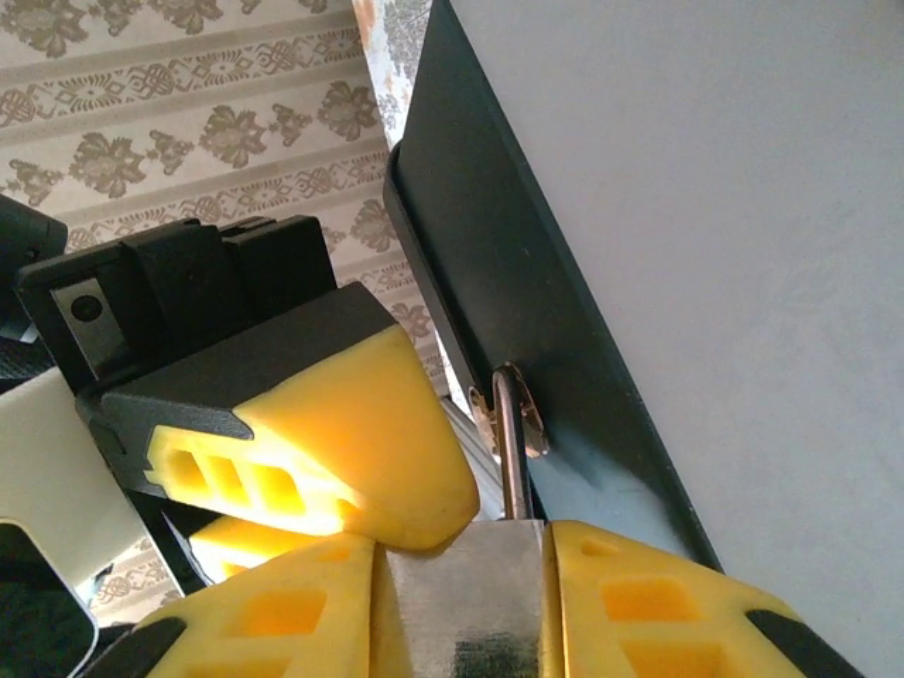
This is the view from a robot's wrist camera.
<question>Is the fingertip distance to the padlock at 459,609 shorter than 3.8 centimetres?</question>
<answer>Yes.</answer>
